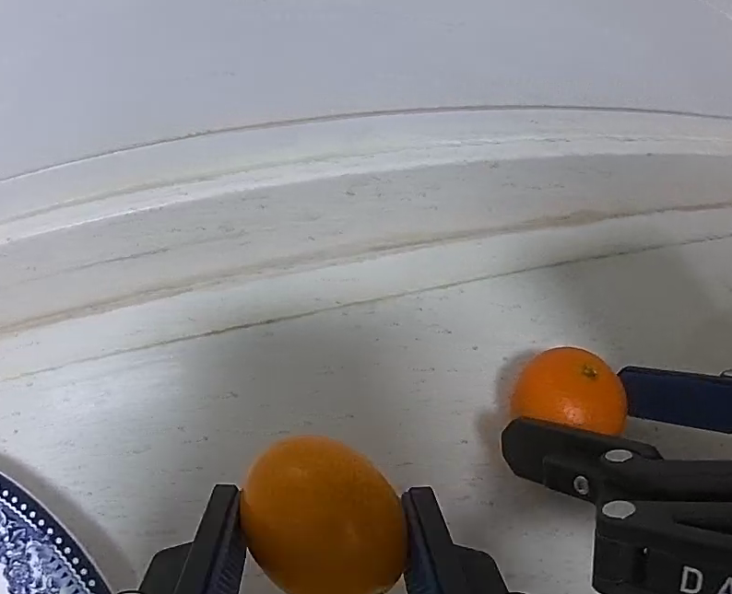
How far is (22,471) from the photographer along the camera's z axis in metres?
0.162

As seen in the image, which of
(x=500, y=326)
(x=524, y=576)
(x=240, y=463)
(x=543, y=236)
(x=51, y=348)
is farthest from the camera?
(x=543, y=236)

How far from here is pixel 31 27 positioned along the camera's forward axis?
149 mm

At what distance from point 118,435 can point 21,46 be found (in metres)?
0.140

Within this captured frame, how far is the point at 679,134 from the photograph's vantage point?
0.295m

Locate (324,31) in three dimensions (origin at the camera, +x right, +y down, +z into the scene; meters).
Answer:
(-0.014, -0.099, 0.195)

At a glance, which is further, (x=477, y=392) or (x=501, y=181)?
(x=501, y=181)

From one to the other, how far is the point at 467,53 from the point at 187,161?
12.3 centimetres

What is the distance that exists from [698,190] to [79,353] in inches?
14.26

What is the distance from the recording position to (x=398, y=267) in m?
0.253

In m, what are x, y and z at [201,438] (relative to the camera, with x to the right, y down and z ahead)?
(-0.055, 0.047, 0.181)

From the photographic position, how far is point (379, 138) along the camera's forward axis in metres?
0.233

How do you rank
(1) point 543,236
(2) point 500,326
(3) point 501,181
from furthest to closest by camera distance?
(1) point 543,236
(3) point 501,181
(2) point 500,326

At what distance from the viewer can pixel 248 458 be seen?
0.178 metres

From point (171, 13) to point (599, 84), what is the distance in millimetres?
203

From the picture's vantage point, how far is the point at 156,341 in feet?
0.690

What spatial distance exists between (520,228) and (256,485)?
0.217 metres

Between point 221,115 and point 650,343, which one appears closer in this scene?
point 221,115

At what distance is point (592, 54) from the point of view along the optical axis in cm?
24.2

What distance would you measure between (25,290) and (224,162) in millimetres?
96

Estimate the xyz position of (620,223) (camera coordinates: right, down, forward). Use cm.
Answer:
(14.7, -4.5, 30.2)

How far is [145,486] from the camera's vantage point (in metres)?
0.165

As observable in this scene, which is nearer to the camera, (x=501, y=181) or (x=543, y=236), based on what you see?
(x=501, y=181)
